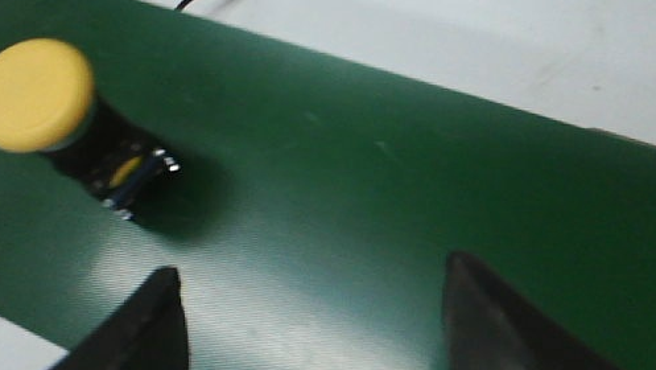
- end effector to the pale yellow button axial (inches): 3.1
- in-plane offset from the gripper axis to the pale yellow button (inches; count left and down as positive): [3.2, -0.7]
